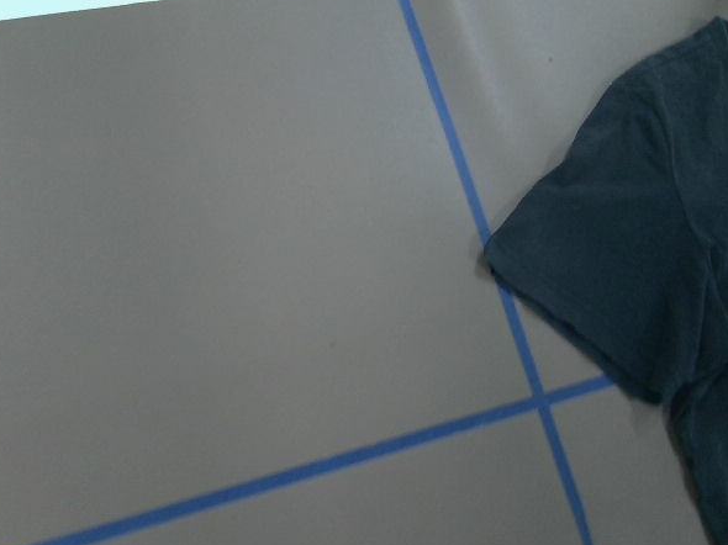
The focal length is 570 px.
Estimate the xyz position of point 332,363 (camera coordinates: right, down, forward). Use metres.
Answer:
(-0.023, 0.067, 0.420)

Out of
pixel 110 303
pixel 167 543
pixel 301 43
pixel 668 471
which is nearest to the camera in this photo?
pixel 167 543

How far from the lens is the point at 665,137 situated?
51.7 centimetres

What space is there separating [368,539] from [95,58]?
424mm

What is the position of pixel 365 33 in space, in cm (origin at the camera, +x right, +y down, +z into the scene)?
(0.2, -21.2, 51.2)

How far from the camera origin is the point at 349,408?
1.353ft

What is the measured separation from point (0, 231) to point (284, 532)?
0.294 meters

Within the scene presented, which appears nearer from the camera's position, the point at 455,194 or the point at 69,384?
the point at 69,384

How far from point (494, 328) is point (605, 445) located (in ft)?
0.392

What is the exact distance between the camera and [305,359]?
41.8 centimetres

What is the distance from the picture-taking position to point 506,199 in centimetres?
48.4

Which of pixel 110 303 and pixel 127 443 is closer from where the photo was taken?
pixel 127 443

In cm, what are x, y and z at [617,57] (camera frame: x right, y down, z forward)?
(24.1, -20.5, 55.0)

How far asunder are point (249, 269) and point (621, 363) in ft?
0.979

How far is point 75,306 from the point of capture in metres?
0.404

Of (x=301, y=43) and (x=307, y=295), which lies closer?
(x=307, y=295)

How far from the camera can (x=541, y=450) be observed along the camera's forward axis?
42.5 centimetres

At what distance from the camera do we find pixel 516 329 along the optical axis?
17.74 inches

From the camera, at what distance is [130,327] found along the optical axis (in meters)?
0.406

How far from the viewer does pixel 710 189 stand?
0.508m

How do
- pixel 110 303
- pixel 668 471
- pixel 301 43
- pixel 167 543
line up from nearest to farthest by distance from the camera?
pixel 167 543 < pixel 110 303 < pixel 668 471 < pixel 301 43

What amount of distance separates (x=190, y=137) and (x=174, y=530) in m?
0.289

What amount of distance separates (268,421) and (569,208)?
11.75 inches
